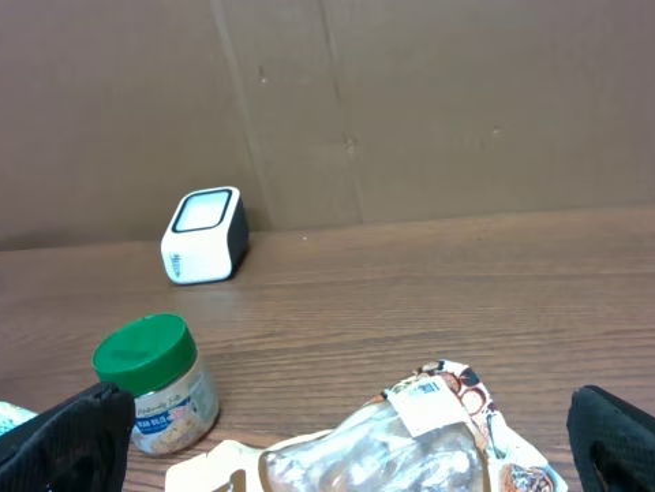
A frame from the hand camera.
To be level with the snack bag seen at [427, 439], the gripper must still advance 12 cm.
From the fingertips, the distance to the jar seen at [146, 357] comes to 25 cm.
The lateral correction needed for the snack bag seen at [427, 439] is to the right.
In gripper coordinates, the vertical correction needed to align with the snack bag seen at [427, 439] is 14 cm down.
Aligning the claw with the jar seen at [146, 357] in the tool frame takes 15 cm left and 12 cm down.
